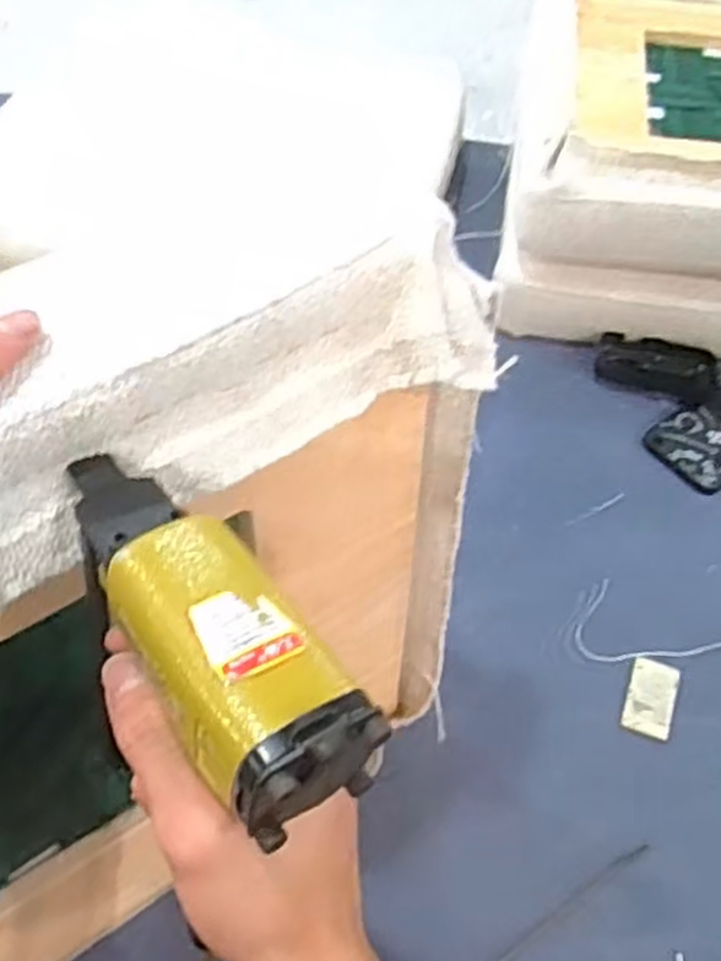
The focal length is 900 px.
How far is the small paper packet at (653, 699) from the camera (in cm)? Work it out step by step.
Opposite edges: (658, 661), (643, 737)
Actual span ≈ 5.9 cm
Apparent span = √((658 − 643)² + (737 − 661)²) = 77 px
Depth = focal length × actual span ÷ apparent span = 900 × 5.9 ÷ 77 = 69.0 cm
